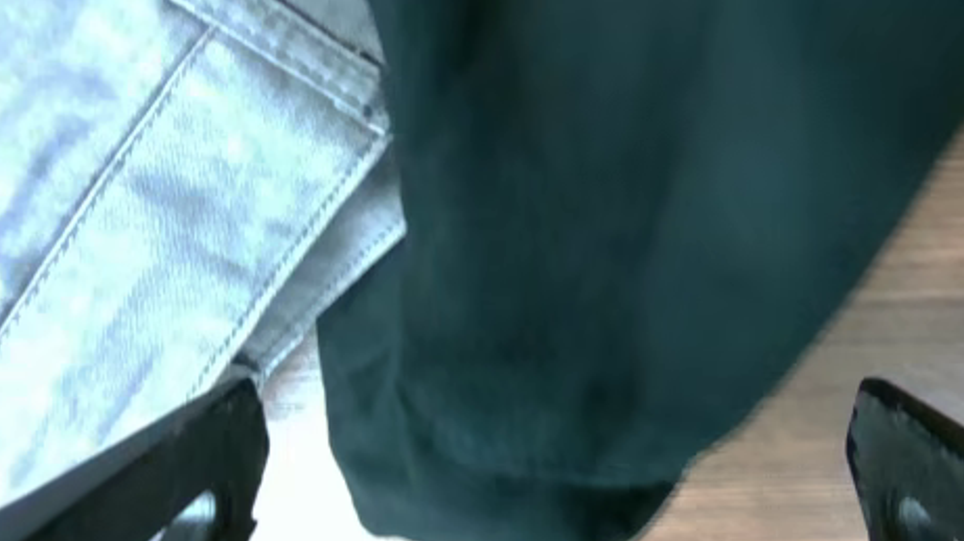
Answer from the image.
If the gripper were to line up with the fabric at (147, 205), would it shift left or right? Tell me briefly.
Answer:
Left for the fabric at (147, 205).
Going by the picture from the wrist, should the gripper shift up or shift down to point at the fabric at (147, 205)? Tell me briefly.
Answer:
Looks like up.
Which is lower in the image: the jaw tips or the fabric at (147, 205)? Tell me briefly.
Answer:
In the image, the jaw tips appear lower than the fabric at (147, 205).
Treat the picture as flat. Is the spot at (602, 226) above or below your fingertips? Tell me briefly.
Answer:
In the picture, the spot at (602, 226) is above the fingertips.
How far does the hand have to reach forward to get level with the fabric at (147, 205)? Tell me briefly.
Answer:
1.6 inches forward.
